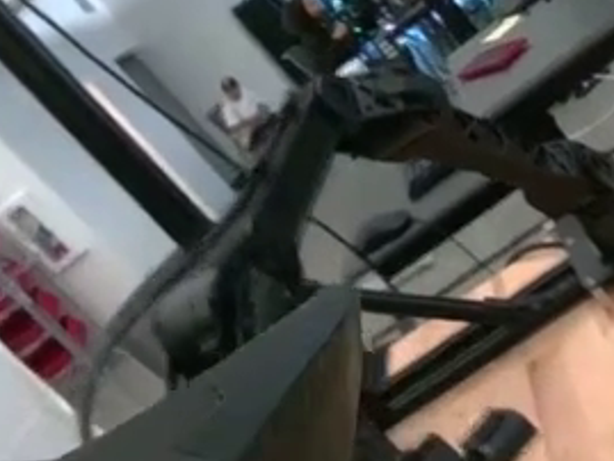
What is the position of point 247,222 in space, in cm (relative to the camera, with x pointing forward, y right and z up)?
(46.8, -3.4, 0.6)

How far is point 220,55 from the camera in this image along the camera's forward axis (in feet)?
15.85

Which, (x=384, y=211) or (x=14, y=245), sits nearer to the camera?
(x=384, y=211)

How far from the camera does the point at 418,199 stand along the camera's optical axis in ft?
4.08

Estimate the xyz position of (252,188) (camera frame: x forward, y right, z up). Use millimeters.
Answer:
(492, -33, 28)

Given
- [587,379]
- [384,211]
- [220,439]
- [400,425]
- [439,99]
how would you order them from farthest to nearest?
[384,211] → [400,425] → [587,379] → [439,99] → [220,439]

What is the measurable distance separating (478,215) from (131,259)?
445.1cm

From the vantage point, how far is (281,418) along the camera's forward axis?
70 mm

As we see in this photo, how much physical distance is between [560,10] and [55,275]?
4.57 m

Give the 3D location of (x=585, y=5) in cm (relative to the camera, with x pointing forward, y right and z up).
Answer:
(116.1, 46.5, 37.7)

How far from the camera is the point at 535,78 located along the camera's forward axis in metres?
1.05

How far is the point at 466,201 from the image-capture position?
114.8 centimetres

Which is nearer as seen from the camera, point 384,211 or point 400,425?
point 400,425

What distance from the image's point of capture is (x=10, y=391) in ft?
11.20

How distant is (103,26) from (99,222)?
1305mm

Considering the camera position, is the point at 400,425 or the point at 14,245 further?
the point at 14,245

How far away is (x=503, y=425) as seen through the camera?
17.18 inches

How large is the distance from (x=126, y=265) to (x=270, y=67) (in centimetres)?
170.6

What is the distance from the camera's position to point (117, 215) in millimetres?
5241

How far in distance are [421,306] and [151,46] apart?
4.32 meters

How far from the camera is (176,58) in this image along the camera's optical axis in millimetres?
4847

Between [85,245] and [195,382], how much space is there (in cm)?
541.1

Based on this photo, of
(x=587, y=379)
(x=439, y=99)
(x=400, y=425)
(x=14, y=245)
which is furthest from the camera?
(x=14, y=245)
